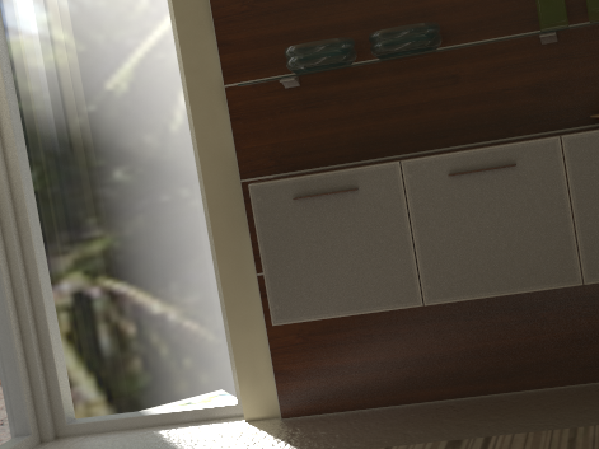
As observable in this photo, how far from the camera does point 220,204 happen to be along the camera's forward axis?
16.1 ft

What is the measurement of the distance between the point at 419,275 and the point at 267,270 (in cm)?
60

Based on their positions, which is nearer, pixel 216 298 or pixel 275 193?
pixel 275 193

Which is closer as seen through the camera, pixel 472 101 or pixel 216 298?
pixel 472 101

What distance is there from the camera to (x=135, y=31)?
504 cm

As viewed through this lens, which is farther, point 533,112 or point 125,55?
point 125,55

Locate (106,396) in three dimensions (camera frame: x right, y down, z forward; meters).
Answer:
(-0.87, 0.78, 5.29)

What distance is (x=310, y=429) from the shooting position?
4671mm

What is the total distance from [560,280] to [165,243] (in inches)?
72.3

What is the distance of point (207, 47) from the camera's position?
4836 mm

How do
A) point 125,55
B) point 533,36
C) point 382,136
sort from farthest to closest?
point 125,55 → point 382,136 → point 533,36

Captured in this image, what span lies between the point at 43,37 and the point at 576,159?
248cm

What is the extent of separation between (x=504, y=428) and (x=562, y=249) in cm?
70

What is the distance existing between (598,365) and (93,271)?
7.50 feet

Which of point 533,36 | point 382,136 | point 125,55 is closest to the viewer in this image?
point 533,36

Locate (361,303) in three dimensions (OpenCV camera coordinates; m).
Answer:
(0.24, 0.31, 4.40)

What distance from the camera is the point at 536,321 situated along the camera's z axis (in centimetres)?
457

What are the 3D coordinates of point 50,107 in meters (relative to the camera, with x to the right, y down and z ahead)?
(-1.12, -0.53, 5.19)

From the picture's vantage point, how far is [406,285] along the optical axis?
4.34 m

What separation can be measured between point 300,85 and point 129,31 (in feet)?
2.86

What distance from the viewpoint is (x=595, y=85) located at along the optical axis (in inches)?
173

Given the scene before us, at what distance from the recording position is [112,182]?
5.16 m

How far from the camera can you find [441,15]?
4.52m
